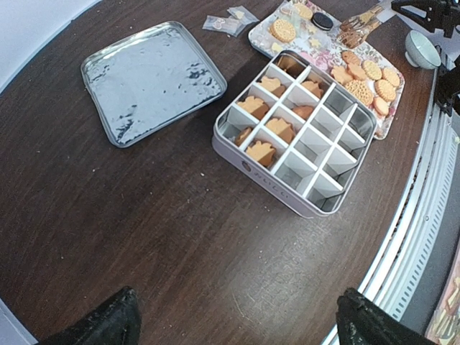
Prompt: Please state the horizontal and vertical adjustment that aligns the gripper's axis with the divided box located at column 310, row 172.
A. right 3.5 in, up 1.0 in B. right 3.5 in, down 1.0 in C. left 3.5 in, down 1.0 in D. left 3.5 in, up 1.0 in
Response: B.

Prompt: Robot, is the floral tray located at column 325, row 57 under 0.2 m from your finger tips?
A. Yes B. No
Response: B.

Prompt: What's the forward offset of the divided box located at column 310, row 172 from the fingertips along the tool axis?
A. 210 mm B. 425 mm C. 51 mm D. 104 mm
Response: A.

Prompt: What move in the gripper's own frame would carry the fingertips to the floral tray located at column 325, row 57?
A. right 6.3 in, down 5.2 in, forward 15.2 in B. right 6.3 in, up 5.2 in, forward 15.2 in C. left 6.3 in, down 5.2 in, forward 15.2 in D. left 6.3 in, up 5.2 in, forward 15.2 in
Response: B.

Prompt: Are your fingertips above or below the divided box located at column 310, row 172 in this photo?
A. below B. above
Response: A.

